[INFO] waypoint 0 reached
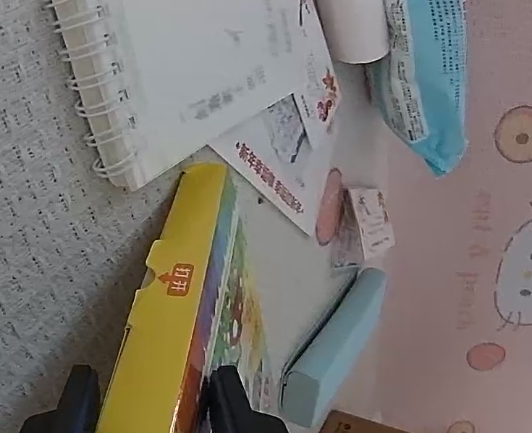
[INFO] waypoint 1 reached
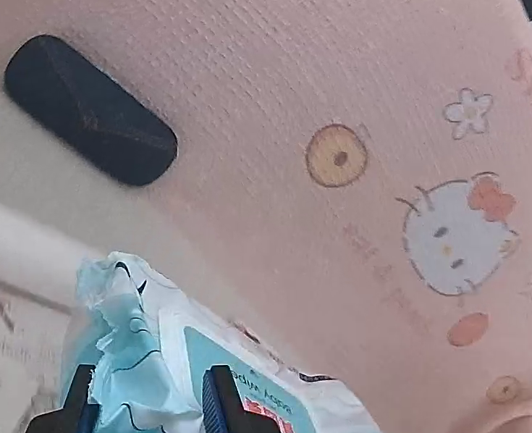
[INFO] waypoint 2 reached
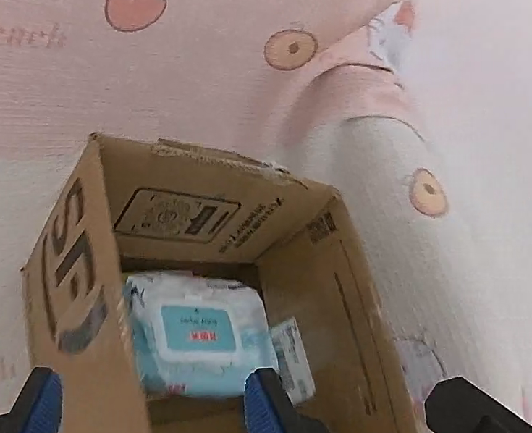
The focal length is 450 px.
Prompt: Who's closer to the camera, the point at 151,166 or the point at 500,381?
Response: the point at 151,166

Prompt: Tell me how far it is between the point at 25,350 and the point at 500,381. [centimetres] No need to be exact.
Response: 48 cm

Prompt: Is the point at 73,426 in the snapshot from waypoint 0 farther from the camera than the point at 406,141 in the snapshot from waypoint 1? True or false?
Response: false

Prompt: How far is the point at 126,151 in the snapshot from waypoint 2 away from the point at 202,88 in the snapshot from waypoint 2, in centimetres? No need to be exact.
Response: 28 cm

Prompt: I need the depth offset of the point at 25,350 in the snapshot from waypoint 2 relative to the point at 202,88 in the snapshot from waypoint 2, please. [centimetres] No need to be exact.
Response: -20 cm

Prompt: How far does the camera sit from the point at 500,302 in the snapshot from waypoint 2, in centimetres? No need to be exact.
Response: 47 cm

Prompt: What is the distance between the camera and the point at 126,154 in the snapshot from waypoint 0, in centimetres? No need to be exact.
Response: 12 cm

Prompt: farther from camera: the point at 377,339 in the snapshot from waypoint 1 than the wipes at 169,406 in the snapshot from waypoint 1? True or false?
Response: true

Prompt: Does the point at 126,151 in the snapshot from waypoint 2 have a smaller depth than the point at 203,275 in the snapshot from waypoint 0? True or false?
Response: false

